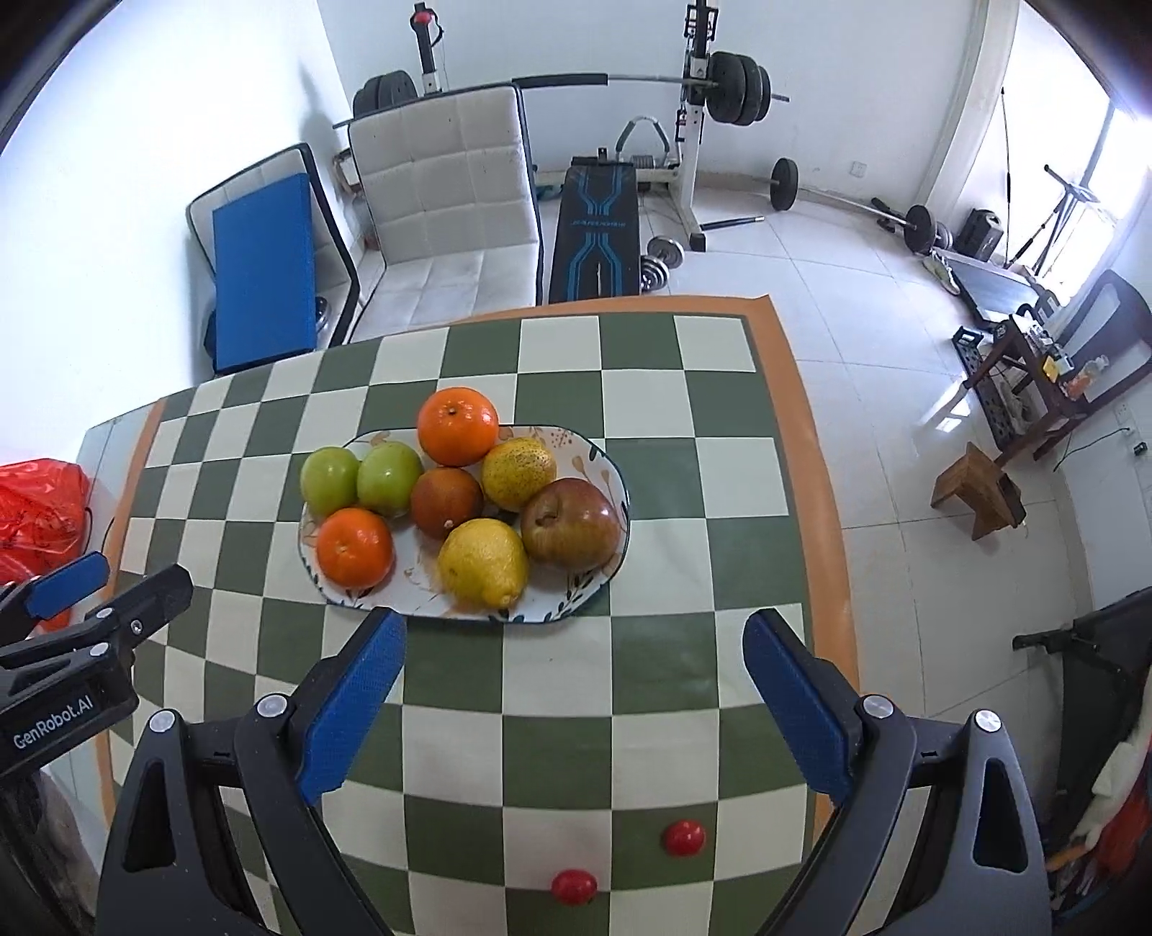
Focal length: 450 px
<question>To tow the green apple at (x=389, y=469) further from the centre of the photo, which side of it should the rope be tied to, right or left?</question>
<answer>left</answer>
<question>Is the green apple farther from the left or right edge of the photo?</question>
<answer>right</answer>
